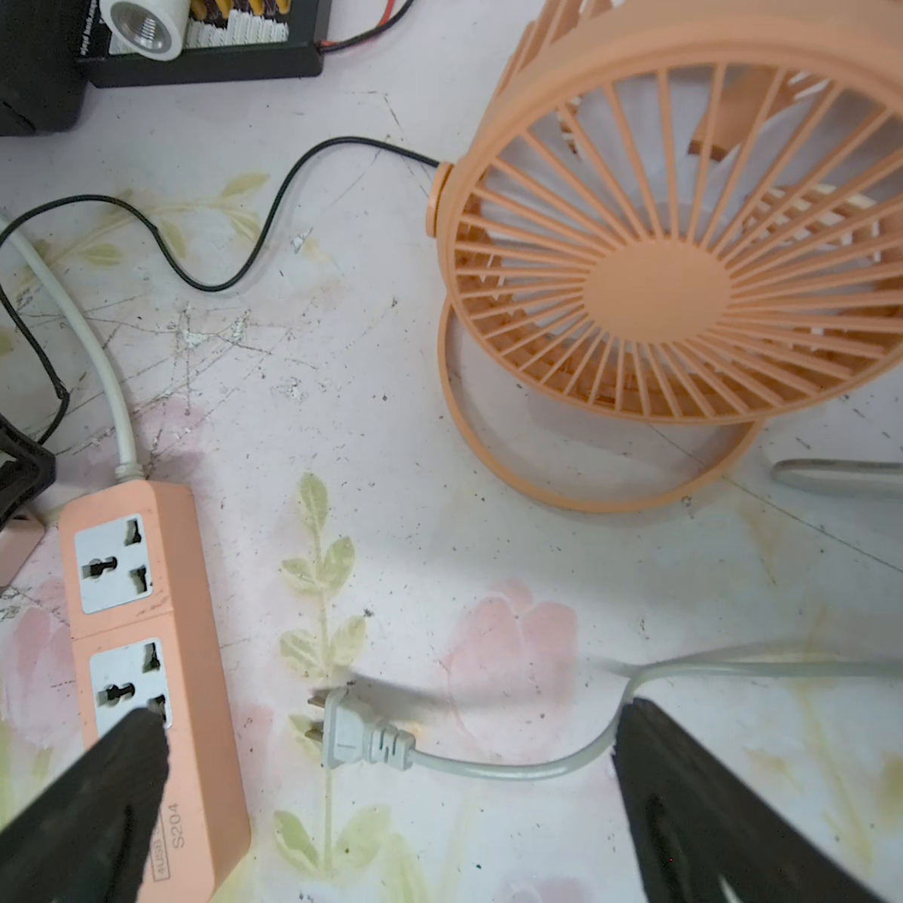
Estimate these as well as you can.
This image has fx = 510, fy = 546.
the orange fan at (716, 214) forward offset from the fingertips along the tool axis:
3 inches
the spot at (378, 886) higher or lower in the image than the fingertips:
Lower
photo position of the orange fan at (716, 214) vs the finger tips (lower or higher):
Higher
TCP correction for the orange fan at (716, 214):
Right by 3 inches, up by 3 inches
